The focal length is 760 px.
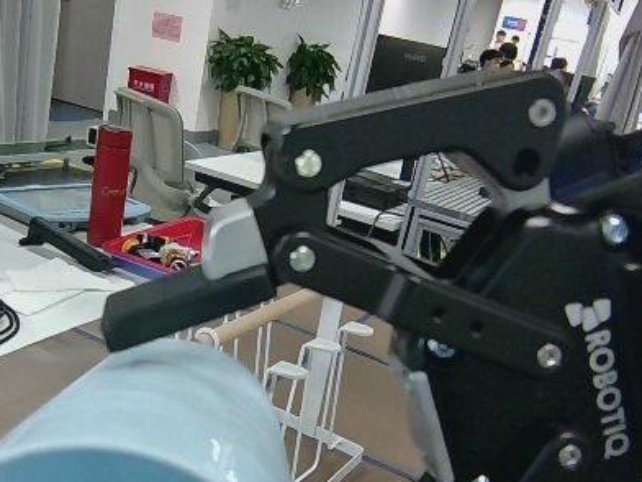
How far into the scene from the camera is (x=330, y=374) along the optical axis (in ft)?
2.280

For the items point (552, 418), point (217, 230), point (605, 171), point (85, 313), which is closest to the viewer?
point (217, 230)

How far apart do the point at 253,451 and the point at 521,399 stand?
0.203ft

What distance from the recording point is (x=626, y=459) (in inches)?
7.03

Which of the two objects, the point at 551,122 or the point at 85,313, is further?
the point at 85,313

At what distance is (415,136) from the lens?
156mm

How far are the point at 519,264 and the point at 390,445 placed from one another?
65.7cm

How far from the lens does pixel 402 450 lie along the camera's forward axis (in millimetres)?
785

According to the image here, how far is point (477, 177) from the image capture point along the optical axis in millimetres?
174

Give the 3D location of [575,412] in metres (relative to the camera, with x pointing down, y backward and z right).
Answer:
(0.038, -0.174, 0.057)

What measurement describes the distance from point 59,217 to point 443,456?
4.437 feet

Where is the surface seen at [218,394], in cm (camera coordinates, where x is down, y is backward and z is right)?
(3.5, -17.0, -2.3)

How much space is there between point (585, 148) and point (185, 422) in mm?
149

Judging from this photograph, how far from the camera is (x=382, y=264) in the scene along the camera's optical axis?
0.156m

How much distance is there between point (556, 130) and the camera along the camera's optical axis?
0.532ft

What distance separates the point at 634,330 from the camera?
0.560 feet

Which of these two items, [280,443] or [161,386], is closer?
[161,386]

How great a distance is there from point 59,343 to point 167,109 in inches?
70.19

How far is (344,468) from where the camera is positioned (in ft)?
2.340

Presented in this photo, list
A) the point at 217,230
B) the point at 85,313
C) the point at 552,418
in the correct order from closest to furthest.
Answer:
the point at 217,230 < the point at 552,418 < the point at 85,313

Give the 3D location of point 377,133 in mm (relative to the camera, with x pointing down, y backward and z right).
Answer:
(-21, -154, 11)

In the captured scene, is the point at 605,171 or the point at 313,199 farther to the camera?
the point at 605,171

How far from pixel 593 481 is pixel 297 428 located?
0.600 metres
